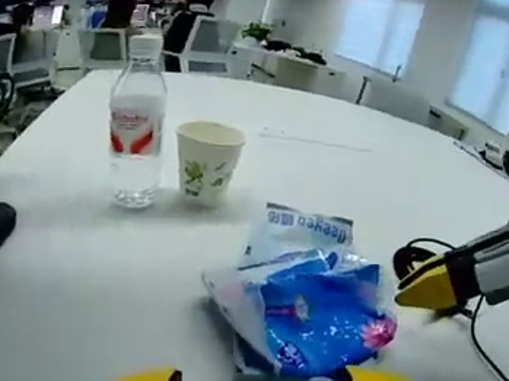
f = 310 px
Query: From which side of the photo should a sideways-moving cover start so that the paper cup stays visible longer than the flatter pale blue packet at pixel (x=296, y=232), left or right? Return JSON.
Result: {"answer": "right"}
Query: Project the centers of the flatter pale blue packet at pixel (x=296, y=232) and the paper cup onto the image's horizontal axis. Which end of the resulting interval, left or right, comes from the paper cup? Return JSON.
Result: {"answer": "left"}
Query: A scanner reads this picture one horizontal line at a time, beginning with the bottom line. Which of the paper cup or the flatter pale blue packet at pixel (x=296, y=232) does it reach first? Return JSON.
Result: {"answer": "the flatter pale blue packet"}
